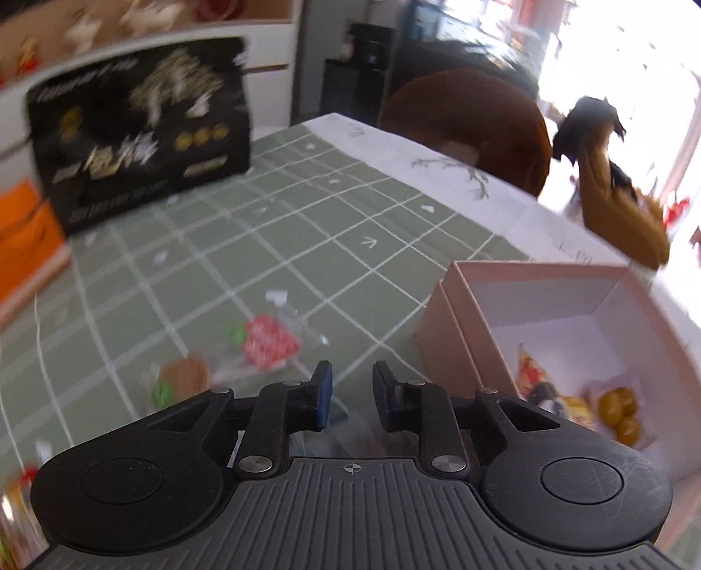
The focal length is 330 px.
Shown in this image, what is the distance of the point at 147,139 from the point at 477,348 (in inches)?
13.00

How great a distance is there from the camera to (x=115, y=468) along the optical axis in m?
0.048

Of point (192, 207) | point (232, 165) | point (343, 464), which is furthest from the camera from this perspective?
point (232, 165)

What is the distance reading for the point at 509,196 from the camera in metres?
0.390

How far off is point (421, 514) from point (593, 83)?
3.920 metres

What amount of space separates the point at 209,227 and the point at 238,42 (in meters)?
0.205

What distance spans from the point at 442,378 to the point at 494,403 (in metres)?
0.097

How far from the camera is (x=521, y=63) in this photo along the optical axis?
1.401m

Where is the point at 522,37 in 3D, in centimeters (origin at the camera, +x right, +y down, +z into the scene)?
(106.1, -156.6, 136.8)

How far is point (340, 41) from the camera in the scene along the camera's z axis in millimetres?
2070

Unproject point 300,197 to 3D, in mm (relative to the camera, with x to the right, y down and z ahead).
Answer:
(-50, -93, 319)

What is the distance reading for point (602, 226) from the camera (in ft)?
4.602

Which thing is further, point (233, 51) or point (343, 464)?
point (233, 51)

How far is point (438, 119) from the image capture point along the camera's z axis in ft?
2.720

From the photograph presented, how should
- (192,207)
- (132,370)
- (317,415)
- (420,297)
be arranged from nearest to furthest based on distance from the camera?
(317,415) → (132,370) → (420,297) → (192,207)

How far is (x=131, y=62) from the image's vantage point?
19.4 cm

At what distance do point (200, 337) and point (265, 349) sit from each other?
0.146ft

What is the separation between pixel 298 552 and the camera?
38 mm

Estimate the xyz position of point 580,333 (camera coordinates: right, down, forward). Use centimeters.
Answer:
(20.5, 3.8, 24.0)

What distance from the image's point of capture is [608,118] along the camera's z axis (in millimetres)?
1170

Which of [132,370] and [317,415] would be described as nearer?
[317,415]

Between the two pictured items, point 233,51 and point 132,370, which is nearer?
point 132,370

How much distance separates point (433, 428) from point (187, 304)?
0.629 feet
